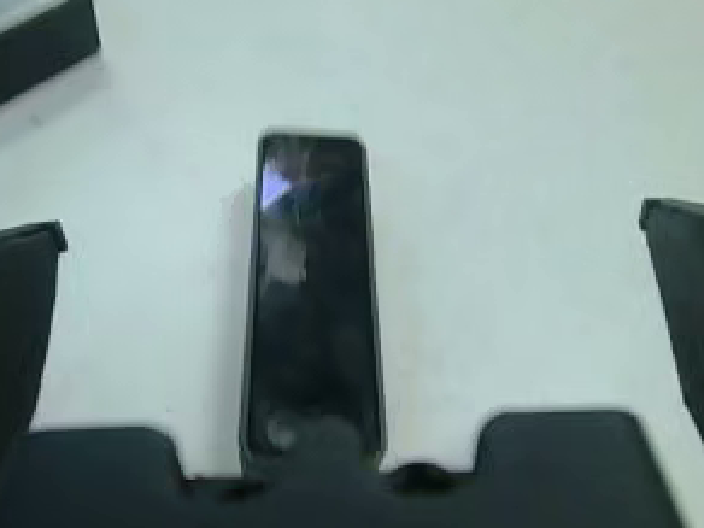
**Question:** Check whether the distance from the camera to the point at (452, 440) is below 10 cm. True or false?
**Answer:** false

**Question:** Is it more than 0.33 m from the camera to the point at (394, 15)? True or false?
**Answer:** false

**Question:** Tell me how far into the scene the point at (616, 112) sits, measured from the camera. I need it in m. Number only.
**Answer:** 0.231

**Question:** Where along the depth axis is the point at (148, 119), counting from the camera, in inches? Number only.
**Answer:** 8.0

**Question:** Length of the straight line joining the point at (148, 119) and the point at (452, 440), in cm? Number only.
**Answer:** 12.2

